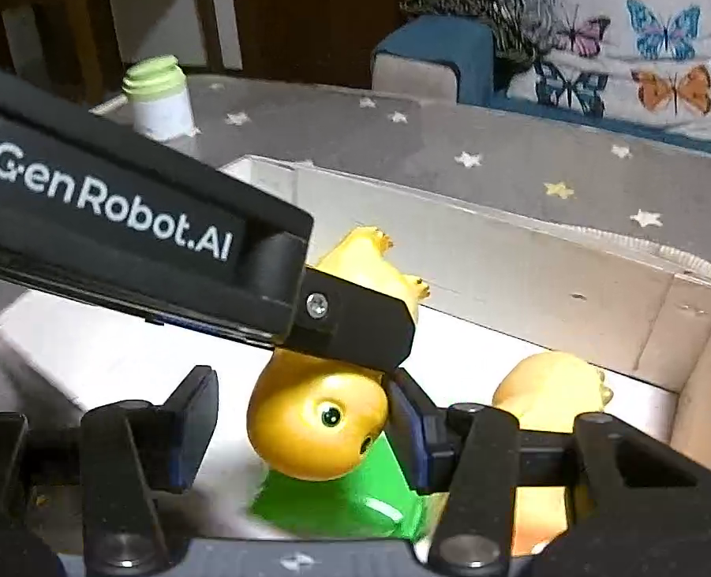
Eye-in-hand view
Q: Say the depth of the surface at (331, 67). Tell me briefly.
A: Roughly 241.8 cm from the viewpoint.
Q: Say the depth of the surface at (445, 191). Tell me briefly.
A: 44.2 cm or so.
Q: If I'm looking through this camera, how far away is the orange duck toy at (546, 386)? Tell me briefly.
A: Close to 21.8 cm.
Q: From where the camera sits, does the surface at (328, 381) lie nearer than the surface at (483, 468)? (yes/no)
A: no
Q: So how far is the orange duck toy at (546, 386) from the surface at (328, 381)? Tell me briefly.
A: The distance is about 11.7 cm.
